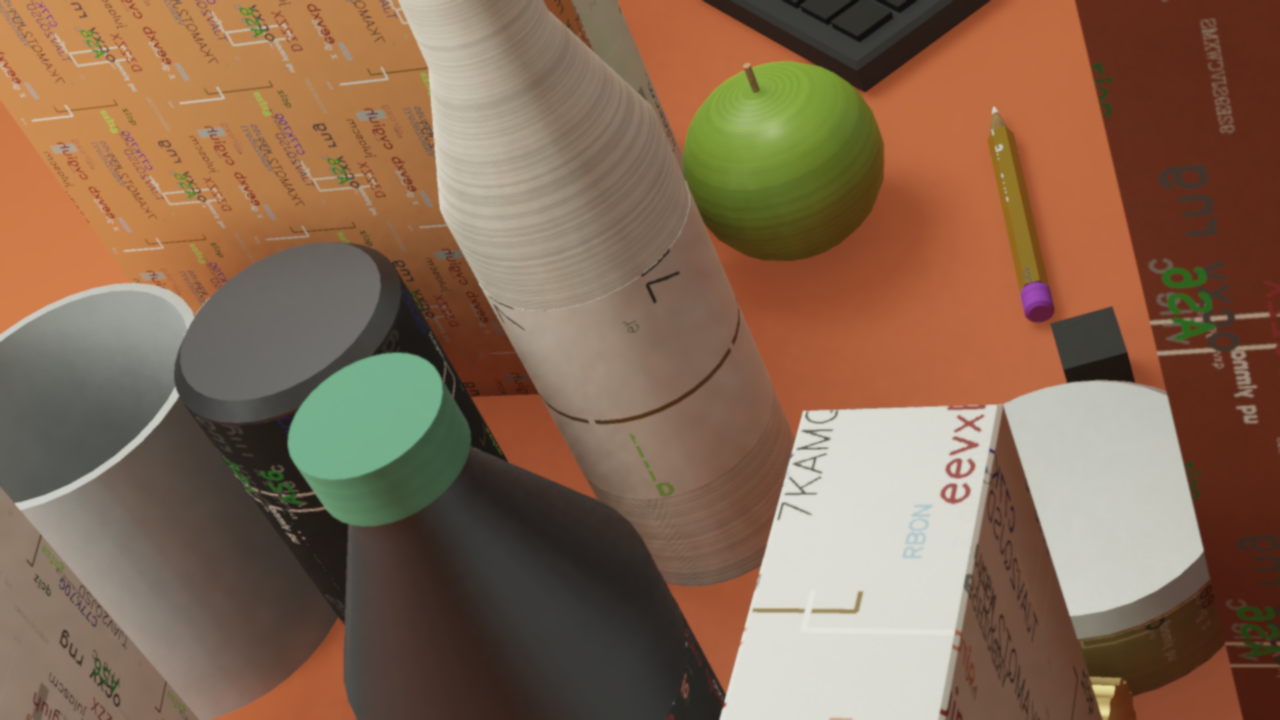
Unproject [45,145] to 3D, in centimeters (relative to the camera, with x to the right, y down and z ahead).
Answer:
(-18.7, -6.8, 62.1)

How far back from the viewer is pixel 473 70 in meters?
0.46

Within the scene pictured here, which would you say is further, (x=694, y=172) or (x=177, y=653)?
(x=694, y=172)

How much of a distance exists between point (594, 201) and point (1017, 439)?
133 millimetres

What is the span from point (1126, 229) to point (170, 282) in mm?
311

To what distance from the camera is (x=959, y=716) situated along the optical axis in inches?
11.96

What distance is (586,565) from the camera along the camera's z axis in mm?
372

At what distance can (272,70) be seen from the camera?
569mm

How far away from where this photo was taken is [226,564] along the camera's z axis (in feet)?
1.87

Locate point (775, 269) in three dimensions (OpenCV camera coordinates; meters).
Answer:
(0.045, -0.030, 0.655)

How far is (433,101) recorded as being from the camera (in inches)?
18.80

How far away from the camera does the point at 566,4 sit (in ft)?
1.96

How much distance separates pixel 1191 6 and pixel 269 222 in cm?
41.7

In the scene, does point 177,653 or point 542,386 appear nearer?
point 542,386

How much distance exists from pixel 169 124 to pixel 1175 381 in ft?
1.26

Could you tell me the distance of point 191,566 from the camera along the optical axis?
0.56 meters

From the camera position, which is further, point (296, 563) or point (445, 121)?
point (296, 563)
